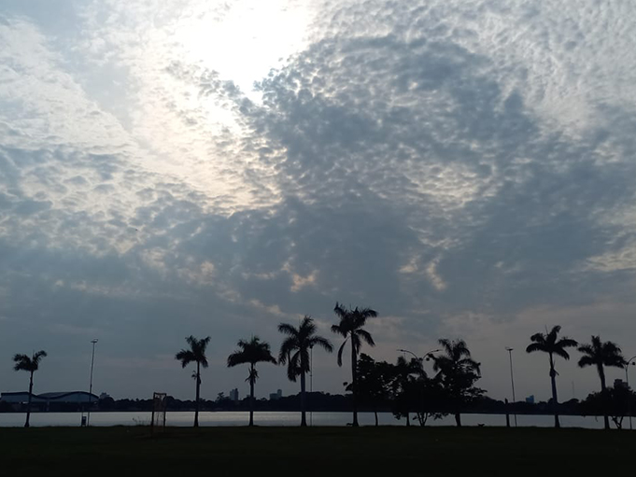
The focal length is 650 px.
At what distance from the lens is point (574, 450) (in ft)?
127

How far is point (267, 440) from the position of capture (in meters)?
49.0

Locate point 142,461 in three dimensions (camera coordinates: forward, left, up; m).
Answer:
(30.10, 8.09, -10.30)

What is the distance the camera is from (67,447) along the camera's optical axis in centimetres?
4077

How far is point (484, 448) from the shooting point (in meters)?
39.7

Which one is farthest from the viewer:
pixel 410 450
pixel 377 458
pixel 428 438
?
pixel 428 438

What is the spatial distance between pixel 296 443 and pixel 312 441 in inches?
148

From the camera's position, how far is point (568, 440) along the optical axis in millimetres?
51012

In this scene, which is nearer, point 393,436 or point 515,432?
point 393,436

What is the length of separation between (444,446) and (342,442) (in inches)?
298

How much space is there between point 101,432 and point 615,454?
47181 millimetres

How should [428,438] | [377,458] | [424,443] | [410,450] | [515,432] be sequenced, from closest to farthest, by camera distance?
[377,458] → [410,450] → [424,443] → [428,438] → [515,432]

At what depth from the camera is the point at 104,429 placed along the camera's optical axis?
71884mm

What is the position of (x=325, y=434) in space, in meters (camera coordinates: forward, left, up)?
(59.05, -0.68, -17.78)

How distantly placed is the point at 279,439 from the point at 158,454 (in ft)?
56.5

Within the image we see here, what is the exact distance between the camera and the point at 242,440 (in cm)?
4876

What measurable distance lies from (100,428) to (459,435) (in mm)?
41730

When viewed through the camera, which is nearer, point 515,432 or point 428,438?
point 428,438

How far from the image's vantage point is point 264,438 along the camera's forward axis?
5197 cm

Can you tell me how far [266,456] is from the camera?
108 ft

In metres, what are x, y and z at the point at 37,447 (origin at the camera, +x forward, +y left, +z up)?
(40.87, 17.51, -13.11)

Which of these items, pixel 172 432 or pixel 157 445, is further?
pixel 172 432

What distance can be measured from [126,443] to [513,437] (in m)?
31.6
